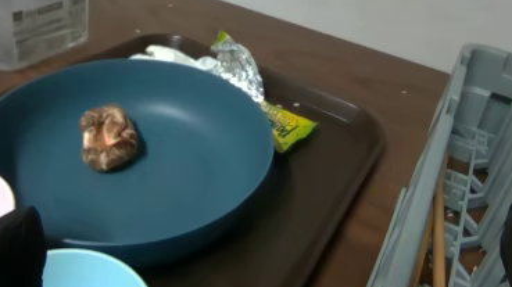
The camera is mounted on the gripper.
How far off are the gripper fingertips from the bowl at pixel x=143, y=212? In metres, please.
roughly 0.241 m

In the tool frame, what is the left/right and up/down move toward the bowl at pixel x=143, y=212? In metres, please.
left 0.091 m, then down 0.143 m

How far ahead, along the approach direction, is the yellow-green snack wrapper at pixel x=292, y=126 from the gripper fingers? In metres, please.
roughly 0.294 m

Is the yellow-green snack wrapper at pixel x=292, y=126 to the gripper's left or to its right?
right

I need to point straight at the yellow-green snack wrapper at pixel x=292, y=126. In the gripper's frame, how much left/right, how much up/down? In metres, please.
right 0.016 m, then down 0.146 m

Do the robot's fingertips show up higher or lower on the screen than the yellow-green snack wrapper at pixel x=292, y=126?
lower

